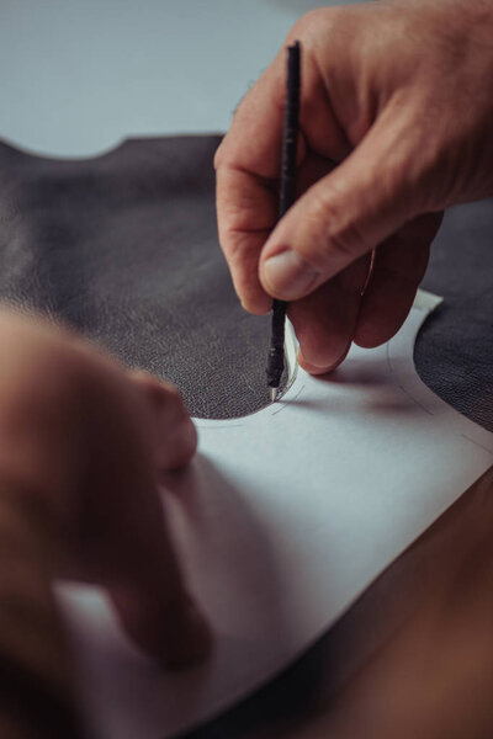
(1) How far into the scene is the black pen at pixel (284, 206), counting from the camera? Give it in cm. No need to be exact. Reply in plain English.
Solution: The black pen at pixel (284, 206) is at a depth of 33 cm.
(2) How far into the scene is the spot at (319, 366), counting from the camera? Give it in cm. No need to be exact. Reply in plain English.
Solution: The spot at (319, 366) is at a depth of 37 cm.
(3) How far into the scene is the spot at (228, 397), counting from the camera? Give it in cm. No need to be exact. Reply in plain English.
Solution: The spot at (228, 397) is at a depth of 37 cm.
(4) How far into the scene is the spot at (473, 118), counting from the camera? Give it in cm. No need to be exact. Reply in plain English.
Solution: The spot at (473, 118) is at a depth of 31 cm.
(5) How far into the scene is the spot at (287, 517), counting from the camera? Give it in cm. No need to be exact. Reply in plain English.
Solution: The spot at (287, 517) is at a depth of 32 cm.
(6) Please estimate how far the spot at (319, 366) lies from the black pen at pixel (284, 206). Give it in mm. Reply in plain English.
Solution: The distance of the spot at (319, 366) from the black pen at pixel (284, 206) is about 62 mm.
